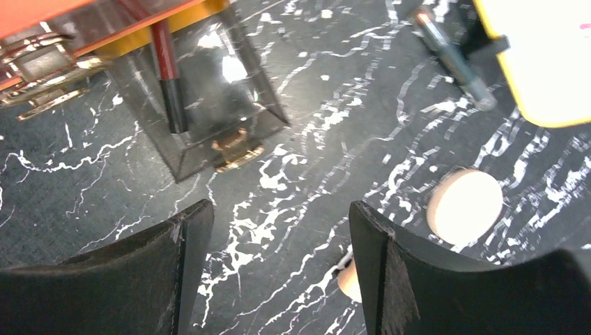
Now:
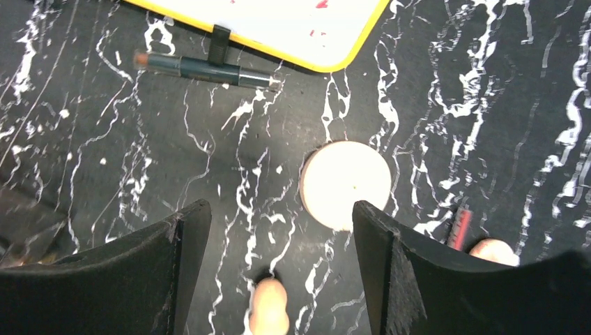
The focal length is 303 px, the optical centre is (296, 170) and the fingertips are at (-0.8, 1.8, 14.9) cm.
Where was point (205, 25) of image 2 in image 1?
[493, 30]
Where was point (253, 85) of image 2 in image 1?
[470, 94]
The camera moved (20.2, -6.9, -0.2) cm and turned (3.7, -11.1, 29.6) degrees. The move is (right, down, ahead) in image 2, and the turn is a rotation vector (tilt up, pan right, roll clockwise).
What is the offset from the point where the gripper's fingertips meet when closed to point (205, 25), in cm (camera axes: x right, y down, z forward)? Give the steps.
In image 1: (493, 30)
Lens distortion: small
Without the rotation = (493, 30) rotated by (-3.7, 11.1, -29.6) degrees = (470, -64)
Shift in x = 470 - 205 = 265 px
Pixels from centre = 470 - 296 = 174 px
Depth = (focal length · move right - pixels from centre · move ahead) / shift = (303 · 20.2 - 174 · (-0.2)) / 265 = (6120.6 - (-34.8)) / 265 = 6155.4 / 265 = 23.2 cm
Right of the camera = (x - centre x) · depth / focal length = (205 - 296) · 23.2 / 303 = -7.0 cm
Down from the camera = (y - centre y) · depth / focal length = (25 - 170) · 23.2 / 303 = -11.1 cm
Offset = (right, down, depth) - fingertips = (-7.0, -11.1, 23.2) - (-0.8, 1.8, 14.9) = (-6.2, -12.9, 8.3) cm
Between the fingers? no
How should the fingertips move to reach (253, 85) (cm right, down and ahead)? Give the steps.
In image 1: (470, 94)
Lens distortion: small
Without the rotation = (470, 94) rotated by (-3.7, 11.1, -29.6) degrees = (485, 7)
Shift in x = 485 - 253 = 232 px
Pixels from centre = 485 - 296 = 189 px
Depth = (focal length · move right - pixels from centre · move ahead) / shift = (303 · 20.2 - 189 · (-0.2)) / 232 = (6120.6 - (-37.8)) / 232 = 6158.4 / 232 = 26.5 cm
Right of the camera = (x - centre x) · depth / focal length = (253 - 296) · 26.5 / 303 = -3.8 cm
Down from the camera = (y - centre y) · depth / focal length = (85 - 170) · 26.5 / 303 = -7.4 cm
Offset = (right, down, depth) - fingertips = (-3.8, -7.4, 26.5) - (-0.8, 1.8, 14.9) = (-3.0, -9.2, 11.6) cm
Between the fingers? no
